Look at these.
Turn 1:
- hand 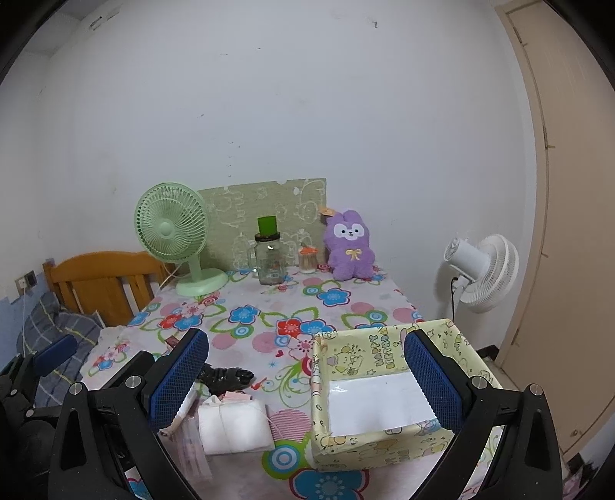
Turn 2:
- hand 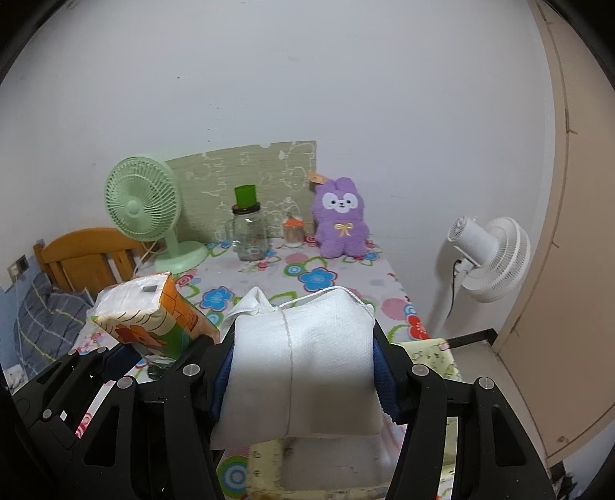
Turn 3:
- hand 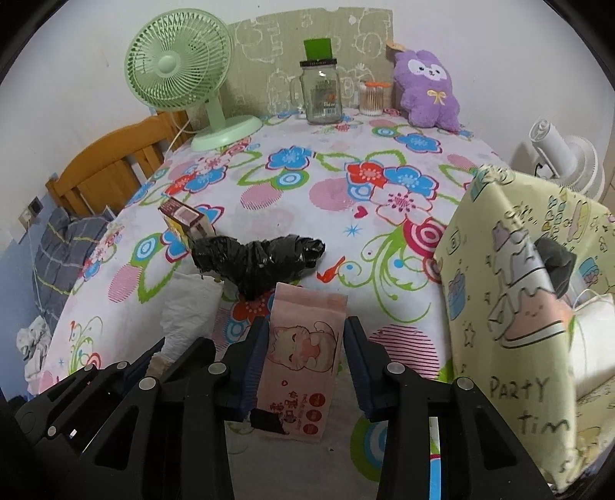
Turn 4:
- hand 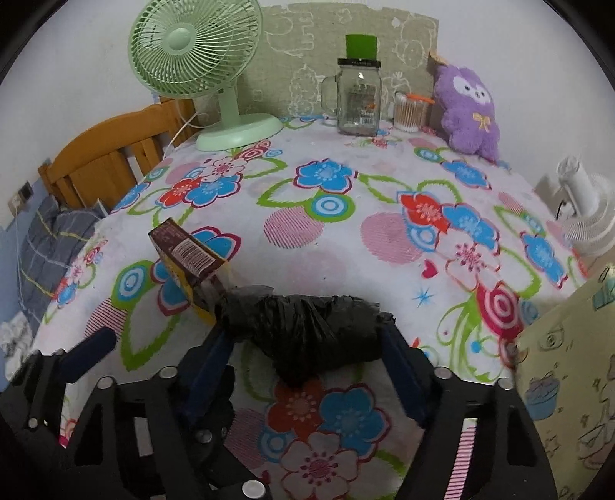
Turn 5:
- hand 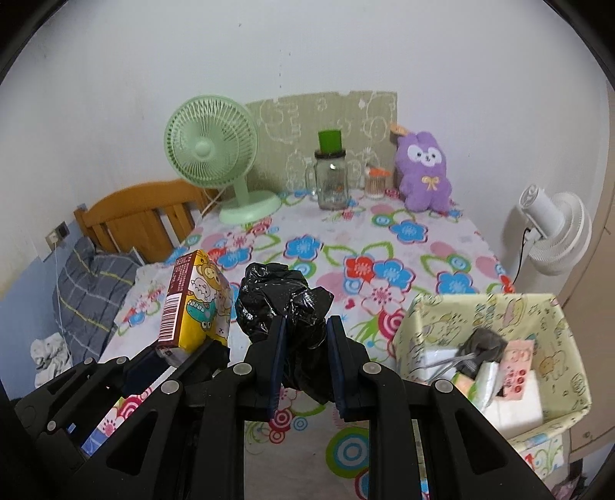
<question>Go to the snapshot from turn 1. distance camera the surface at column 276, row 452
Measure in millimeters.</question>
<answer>216</answer>
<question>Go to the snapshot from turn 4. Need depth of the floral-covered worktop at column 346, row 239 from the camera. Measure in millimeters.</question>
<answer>194</answer>
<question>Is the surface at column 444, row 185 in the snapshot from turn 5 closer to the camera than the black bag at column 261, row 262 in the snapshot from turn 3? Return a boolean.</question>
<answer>False</answer>
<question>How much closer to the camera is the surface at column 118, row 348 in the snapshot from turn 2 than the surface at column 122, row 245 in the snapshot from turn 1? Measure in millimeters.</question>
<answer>628</answer>
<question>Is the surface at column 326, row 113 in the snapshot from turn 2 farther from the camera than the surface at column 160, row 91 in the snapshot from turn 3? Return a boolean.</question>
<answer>True</answer>
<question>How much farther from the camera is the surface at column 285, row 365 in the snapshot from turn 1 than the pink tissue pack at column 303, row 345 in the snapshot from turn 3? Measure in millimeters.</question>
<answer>249</answer>
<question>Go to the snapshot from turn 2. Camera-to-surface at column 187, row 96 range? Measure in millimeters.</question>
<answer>486</answer>
